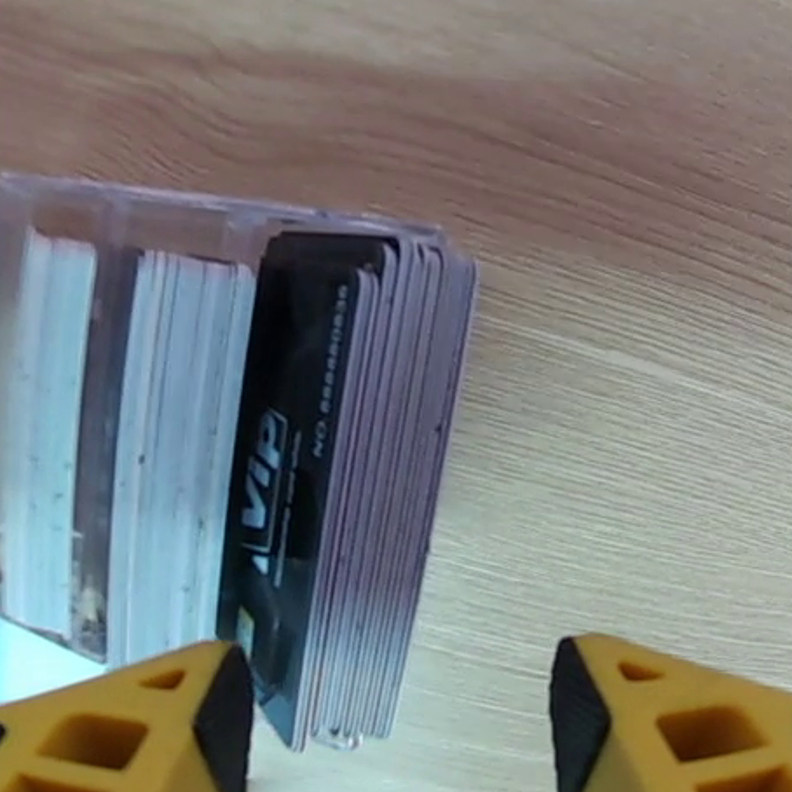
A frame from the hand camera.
Q: How far must the end effector travel sideways and vertically to aim directly at the credit cards @ (300,457)? (in centimeters)
A: 1.6 cm to the left, 1.1 cm up
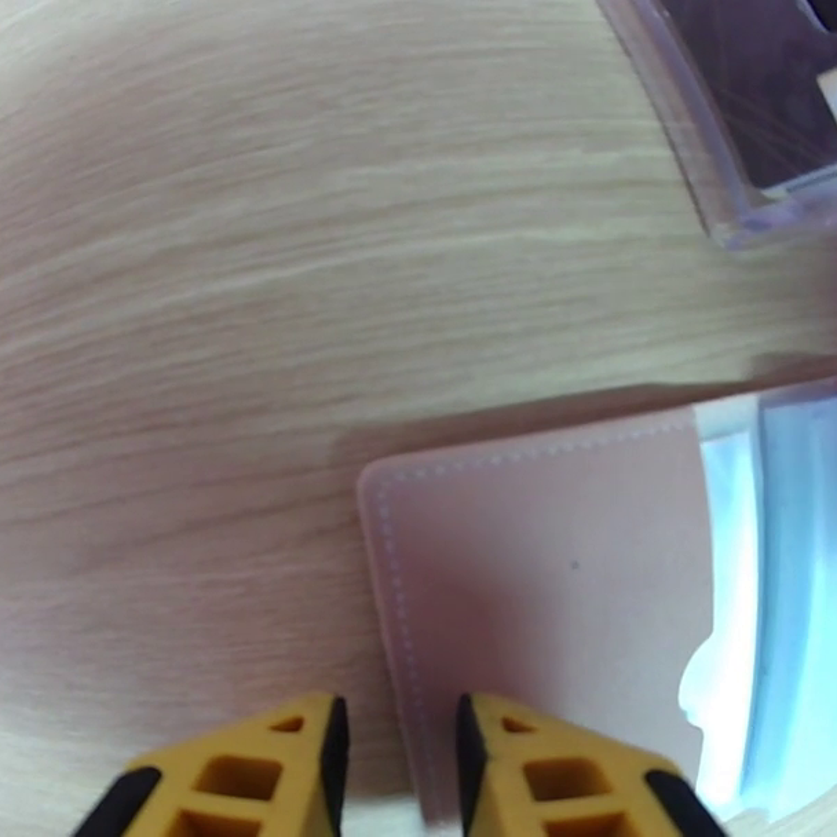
Q: How far must the end effector travel sideways and vertically to aim directly at the cards @ (804,97)?
A. 7.1 cm to the right, 10.6 cm up
B. 7.1 cm to the left, 10.6 cm up
C. 7.1 cm to the right, 10.6 cm down
D. 7.1 cm to the left, 10.6 cm down
A: A.
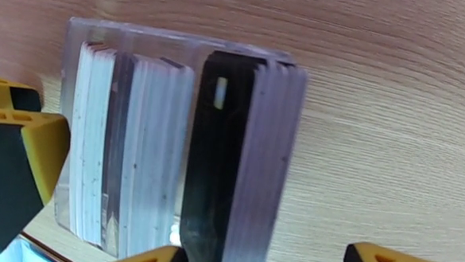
Q: How far must the end effector travel sideways and vertically to aim directly at the upright credit cards @ (223,163)? (in centimeters)
A: 1.4 cm to the left, 1.8 cm up
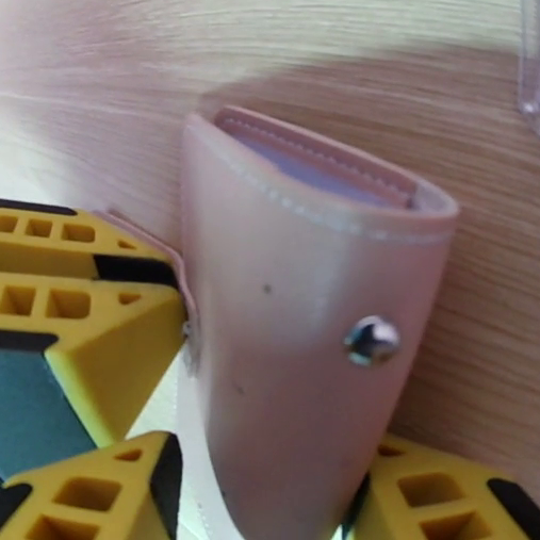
Q: How far must the end effector travel sideways and vertically to aim directly at the snap stud?
A. 1.3 cm to the right, 4.7 cm down
B. 1.3 cm to the right, 4.7 cm up
A: B.
